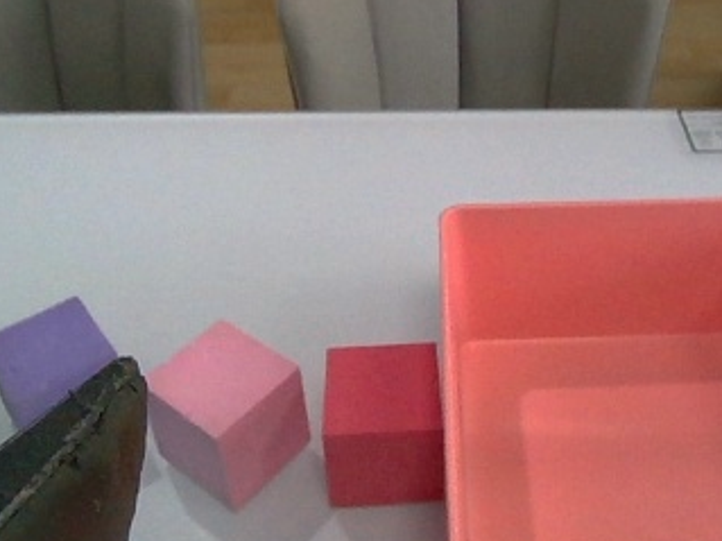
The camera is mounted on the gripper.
What's the distance from my viewpoint to the surface at (23,494)? Answer: ~8.1 centimetres
how far away is the surface at (659,537) from the surface at (501,265) Answer: ~17.7 centimetres
What's the range from the camera to the surface at (501,265)? Answer: ~55.2 centimetres
How far is the surface at (560,213) from me, looking through this camera? Answer: ~52.7 centimetres
How far does the surface at (659,537) lie from the point of view of this shot? Answer: ~47.6 centimetres
Let me know the depth of the surface at (182,19). Answer: ~104.4 centimetres
